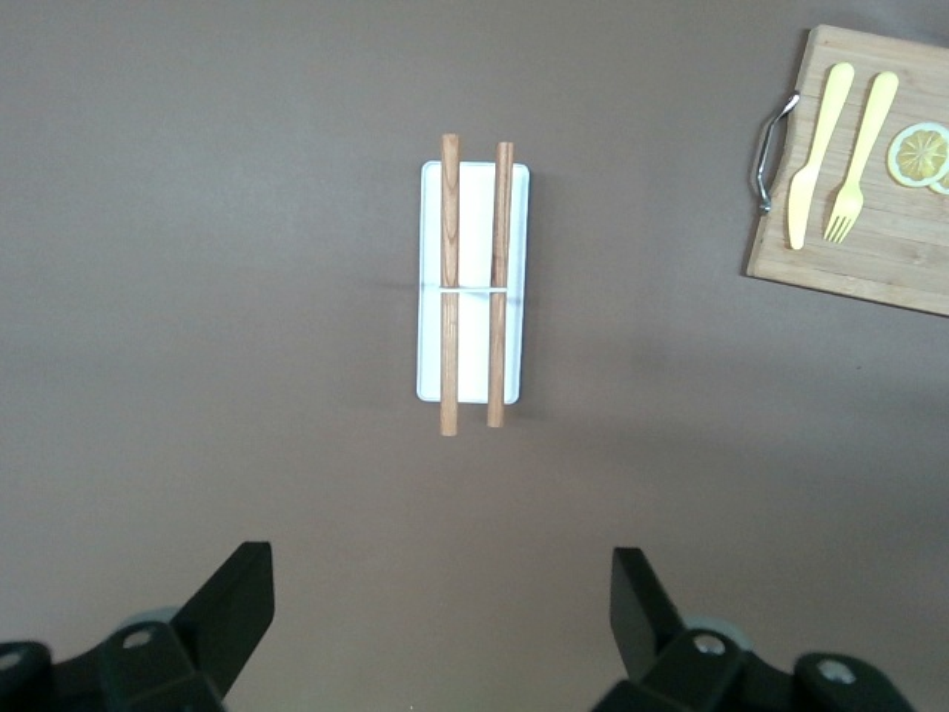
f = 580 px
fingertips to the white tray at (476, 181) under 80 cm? Yes.
